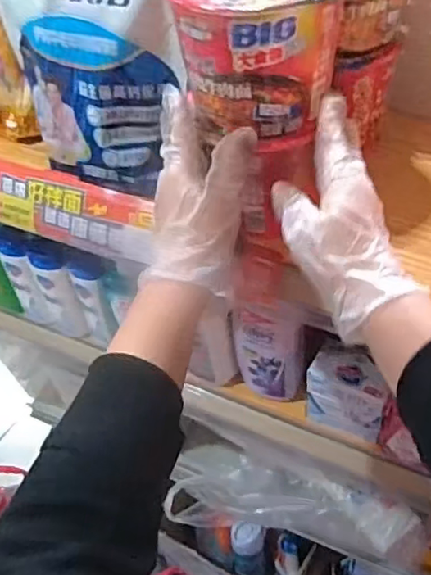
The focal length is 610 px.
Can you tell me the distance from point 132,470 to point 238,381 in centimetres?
39.6

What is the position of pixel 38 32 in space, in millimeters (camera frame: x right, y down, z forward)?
(-165, -235, 641)

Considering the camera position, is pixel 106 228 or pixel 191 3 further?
pixel 106 228

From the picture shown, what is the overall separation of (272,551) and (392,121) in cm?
87.0

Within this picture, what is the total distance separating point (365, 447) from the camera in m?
0.74

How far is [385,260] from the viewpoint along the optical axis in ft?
1.43

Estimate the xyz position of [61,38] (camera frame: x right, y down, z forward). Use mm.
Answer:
(-141, -226, 629)

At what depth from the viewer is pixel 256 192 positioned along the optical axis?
0.59 m

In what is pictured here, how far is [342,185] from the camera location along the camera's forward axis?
1.519 feet

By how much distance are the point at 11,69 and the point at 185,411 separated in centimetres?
51.1

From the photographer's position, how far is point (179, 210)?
504 mm

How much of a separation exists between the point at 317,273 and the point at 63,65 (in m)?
0.35

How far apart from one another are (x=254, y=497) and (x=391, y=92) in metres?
0.57

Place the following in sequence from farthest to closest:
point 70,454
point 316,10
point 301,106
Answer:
point 301,106 > point 316,10 > point 70,454

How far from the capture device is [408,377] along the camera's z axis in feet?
1.30

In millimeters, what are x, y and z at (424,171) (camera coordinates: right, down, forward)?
(225, -121, 672)

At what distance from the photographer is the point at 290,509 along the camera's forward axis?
843 mm

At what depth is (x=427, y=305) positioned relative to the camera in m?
0.41

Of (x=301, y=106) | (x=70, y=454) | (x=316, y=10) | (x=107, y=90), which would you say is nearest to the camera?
(x=70, y=454)

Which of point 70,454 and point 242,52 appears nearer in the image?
point 70,454

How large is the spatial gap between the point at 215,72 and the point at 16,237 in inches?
17.16

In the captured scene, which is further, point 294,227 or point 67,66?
point 67,66

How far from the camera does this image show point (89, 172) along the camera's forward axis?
2.267 feet
